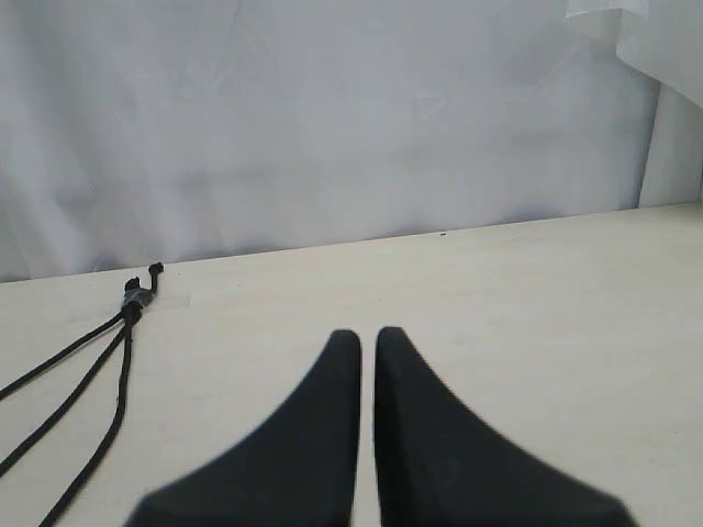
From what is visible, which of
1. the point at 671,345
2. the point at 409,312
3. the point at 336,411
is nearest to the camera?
the point at 336,411

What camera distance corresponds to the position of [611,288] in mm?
558

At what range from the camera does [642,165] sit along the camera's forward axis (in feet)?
2.369

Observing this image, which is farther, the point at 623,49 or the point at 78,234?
the point at 78,234

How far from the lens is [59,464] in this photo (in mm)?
415

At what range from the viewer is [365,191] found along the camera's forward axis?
28.26 inches

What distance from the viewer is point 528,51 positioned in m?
0.648

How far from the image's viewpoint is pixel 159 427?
1.442ft

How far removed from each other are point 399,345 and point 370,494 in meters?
0.293

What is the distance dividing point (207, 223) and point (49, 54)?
0.865 ft

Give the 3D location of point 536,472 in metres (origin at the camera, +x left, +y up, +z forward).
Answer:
(-0.022, -0.026, 0.063)

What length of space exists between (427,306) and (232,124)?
33.0 centimetres

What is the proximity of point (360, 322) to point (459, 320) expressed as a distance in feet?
0.322

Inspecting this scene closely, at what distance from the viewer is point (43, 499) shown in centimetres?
38.5

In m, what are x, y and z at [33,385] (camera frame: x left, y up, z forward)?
(0.296, -0.132, 0.511)

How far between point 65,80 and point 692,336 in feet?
2.315

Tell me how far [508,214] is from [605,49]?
9.04 inches

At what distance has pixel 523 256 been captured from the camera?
2.117ft

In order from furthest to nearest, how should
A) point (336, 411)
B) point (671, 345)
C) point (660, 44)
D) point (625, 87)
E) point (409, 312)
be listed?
point (625, 87)
point (660, 44)
point (409, 312)
point (671, 345)
point (336, 411)

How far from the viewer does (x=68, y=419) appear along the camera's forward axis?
460mm

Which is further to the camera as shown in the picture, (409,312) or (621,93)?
(621,93)

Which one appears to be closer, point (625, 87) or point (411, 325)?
point (411, 325)

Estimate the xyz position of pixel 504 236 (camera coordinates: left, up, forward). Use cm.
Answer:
(-19.9, 1.1, 69.9)
